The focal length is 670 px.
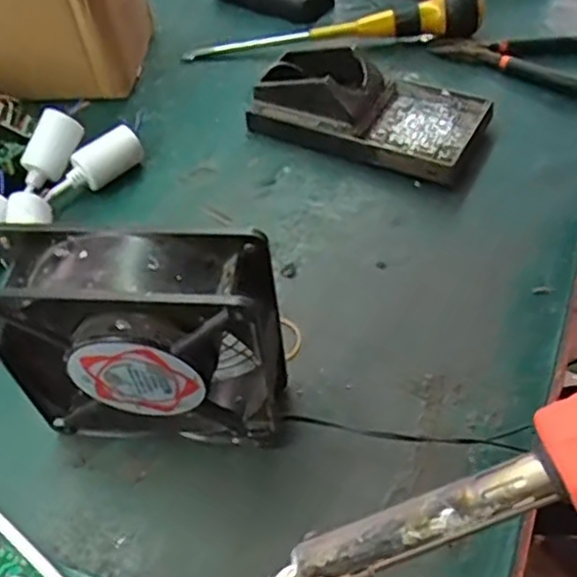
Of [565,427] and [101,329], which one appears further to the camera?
[101,329]

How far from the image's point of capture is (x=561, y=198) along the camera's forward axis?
436 mm

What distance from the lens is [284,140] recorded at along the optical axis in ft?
1.586

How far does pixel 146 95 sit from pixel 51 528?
34.7cm

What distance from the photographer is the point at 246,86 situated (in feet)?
1.750

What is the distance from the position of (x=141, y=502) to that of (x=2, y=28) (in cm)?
36.1

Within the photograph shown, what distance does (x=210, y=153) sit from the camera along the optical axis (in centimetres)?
49.0

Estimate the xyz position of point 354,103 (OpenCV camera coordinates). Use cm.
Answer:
(4.5, -12.7, 46.1)

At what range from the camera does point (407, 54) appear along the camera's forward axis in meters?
0.546

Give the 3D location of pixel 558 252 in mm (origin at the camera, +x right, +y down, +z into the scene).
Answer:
(163, -22, 405)

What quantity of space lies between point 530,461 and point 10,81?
1.591 ft

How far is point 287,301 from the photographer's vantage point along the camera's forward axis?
0.393 meters

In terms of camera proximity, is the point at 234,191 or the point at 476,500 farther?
the point at 234,191

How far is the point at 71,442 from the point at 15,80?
0.312 meters

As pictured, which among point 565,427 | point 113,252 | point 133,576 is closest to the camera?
point 565,427

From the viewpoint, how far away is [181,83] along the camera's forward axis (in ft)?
1.792

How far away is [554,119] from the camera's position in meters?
0.476

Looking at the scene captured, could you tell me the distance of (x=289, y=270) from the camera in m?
0.411

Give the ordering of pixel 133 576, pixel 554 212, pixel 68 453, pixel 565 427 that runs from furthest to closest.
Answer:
pixel 554 212 > pixel 68 453 > pixel 133 576 > pixel 565 427

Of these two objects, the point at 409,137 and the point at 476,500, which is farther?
the point at 409,137

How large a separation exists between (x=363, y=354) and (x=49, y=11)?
333mm

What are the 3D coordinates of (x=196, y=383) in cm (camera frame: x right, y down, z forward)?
(-4.1, 4.2, 29.4)
